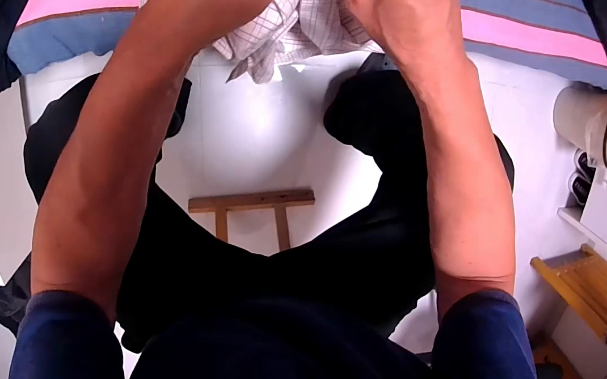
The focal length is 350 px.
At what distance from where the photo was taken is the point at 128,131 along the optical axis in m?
0.186

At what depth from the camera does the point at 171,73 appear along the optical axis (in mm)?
177

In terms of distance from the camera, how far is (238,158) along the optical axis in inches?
32.74

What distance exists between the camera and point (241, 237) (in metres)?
1.026

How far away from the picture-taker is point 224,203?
0.819 m

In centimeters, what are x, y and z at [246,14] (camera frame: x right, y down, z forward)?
(-3.0, -9.9, 17.7)

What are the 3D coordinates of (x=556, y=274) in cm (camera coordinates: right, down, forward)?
(99.6, 32.6, 106.2)

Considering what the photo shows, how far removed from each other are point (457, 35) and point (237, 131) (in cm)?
65.6

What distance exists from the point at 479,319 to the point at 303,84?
25.41 inches

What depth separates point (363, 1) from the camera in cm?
19.9

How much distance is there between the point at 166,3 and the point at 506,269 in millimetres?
348

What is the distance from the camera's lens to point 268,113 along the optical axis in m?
0.797

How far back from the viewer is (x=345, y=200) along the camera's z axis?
858 millimetres

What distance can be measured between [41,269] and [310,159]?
0.694 metres

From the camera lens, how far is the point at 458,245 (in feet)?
0.959

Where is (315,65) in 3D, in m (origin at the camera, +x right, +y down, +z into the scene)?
(0.032, -0.287, 0.774)
